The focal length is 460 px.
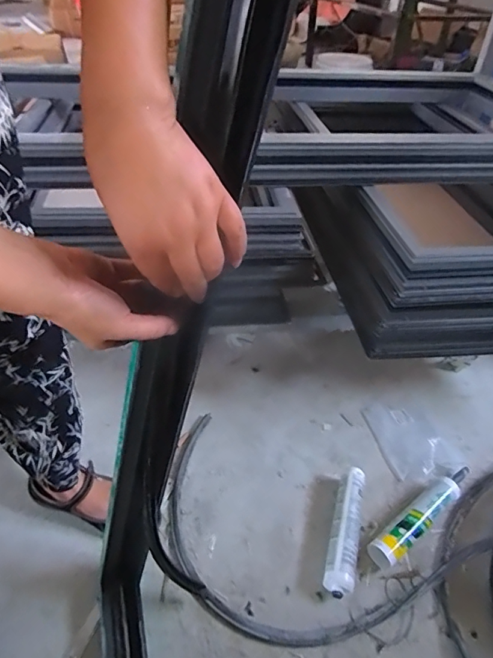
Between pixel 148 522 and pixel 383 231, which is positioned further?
pixel 383 231

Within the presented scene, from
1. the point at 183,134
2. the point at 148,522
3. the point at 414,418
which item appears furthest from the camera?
the point at 414,418

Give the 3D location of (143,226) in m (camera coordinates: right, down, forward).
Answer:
(-0.069, -0.069, 0.309)

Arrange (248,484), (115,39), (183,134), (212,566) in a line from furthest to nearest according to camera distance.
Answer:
(248,484) → (212,566) → (183,134) → (115,39)

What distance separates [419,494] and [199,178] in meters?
0.788

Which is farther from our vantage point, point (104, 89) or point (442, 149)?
point (442, 149)

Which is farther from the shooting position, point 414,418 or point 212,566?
point 414,418

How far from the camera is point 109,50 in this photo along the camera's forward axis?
27.1 cm

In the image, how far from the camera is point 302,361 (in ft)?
3.812

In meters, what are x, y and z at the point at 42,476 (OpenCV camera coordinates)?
(-0.335, 0.242, 0.755)

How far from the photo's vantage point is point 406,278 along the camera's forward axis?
73.9 cm

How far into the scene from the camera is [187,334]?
0.431 metres

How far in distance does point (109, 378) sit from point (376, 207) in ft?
2.440

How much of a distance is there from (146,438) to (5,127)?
1.159 feet

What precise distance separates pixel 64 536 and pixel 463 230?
1273 millimetres

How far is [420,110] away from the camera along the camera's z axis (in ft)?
5.142

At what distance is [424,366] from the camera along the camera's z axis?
1.194 metres

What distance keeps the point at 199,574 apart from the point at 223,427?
0.306 metres

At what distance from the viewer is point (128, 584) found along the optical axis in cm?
70.2

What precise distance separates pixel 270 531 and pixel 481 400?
62.6 centimetres

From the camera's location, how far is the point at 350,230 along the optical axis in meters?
0.955

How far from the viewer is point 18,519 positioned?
2.795 ft

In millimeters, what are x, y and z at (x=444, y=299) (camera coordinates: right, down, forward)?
(335, -50, 779)
